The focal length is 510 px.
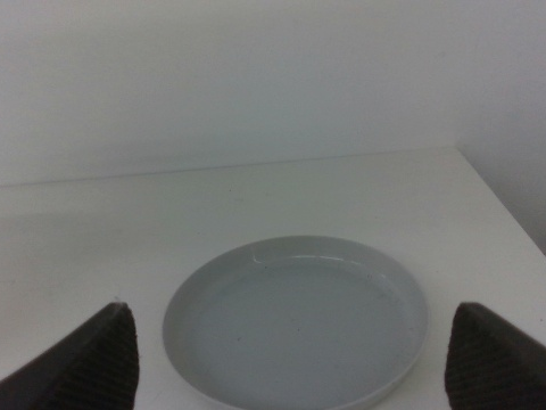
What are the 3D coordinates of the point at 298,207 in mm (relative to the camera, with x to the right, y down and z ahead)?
(27, 3, 534)

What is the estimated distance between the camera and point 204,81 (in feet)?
1.963

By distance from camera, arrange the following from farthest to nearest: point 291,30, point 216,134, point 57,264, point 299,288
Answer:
point 216,134
point 291,30
point 57,264
point 299,288

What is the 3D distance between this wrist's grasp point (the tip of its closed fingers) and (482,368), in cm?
4.0

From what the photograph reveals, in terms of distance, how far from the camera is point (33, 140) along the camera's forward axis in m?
0.635

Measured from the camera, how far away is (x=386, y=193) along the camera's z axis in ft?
1.807

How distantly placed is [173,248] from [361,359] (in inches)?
8.51

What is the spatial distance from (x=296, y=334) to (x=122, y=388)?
0.267m

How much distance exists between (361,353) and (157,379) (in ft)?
0.446

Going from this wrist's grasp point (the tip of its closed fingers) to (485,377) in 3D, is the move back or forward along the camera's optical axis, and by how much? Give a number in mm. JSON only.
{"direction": "back", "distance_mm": 18}

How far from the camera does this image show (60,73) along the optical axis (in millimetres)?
593

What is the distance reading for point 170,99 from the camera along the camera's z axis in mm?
609

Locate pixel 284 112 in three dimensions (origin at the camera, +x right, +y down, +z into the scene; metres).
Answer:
(0.014, -0.111, 0.617)

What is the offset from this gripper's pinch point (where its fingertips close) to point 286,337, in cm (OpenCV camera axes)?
(0.4, 6.2, 24.3)

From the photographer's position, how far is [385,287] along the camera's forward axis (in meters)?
0.401

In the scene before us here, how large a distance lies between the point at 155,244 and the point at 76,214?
0.121m

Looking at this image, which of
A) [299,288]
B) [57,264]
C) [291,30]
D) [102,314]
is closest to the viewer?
[102,314]

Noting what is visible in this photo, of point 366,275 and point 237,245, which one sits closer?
point 366,275

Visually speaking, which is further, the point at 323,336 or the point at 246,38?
the point at 246,38

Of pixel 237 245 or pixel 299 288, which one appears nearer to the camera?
pixel 299 288

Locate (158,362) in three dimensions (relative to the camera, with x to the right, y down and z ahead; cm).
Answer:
(-7.8, 10.8, 35.3)

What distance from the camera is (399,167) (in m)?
0.604

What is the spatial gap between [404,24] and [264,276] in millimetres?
332

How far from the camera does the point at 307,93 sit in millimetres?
607

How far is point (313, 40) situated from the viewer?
577mm

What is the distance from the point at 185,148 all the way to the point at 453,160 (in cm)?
32.3

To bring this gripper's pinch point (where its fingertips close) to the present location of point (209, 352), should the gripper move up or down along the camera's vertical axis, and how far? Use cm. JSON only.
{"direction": "down", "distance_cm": 7.0}
